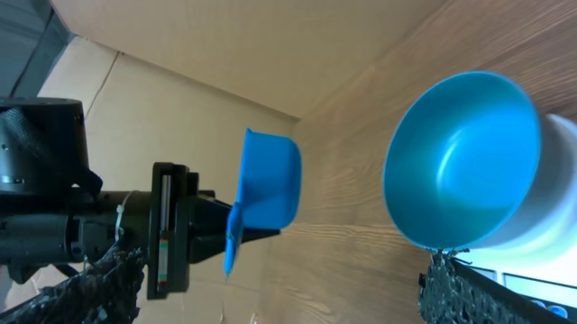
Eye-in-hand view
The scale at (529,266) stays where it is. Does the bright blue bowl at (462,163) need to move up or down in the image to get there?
down

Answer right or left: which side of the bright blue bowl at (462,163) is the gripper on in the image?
left

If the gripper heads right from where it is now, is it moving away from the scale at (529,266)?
nope

